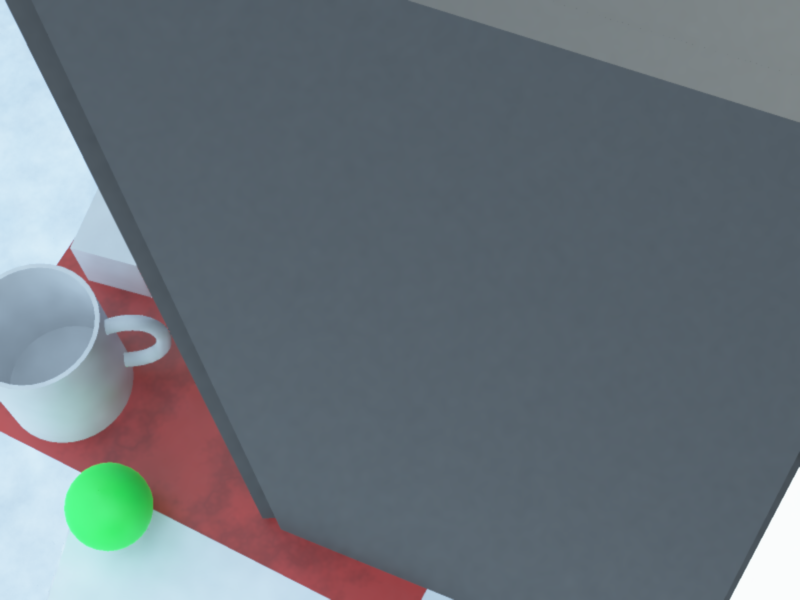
[request] Report the depth value at the mug at 54,343.
[1] 173 centimeters
[2] 105 centimeters
[reply] [2]
[request] Is the spot at 459,223 more remote from the camera than the ball at 108,506?
[1] Yes
[2] No
[reply] [2]
[request] Estimate the camera's range to the spot at 670,449.
[1] 41 centimeters
[2] 29 centimeters
[3] 58 centimeters
[reply] [3]
[request] Estimate depth: the spot at 123,373.
[1] 49 centimeters
[2] 101 centimeters
[3] 34 centimeters
[4] 70 centimeters
[reply] [2]
[request] Compute the depth of the spot at 428,206 in camera coordinates.
[1] 48 centimeters
[2] 94 centimeters
[reply] [1]
[request] How far is the spot at 106,365 from where the picture was taken?
[1] 156 centimeters
[2] 98 centimeters
[3] 61 centimeters
[4] 38 centimeters
[reply] [2]
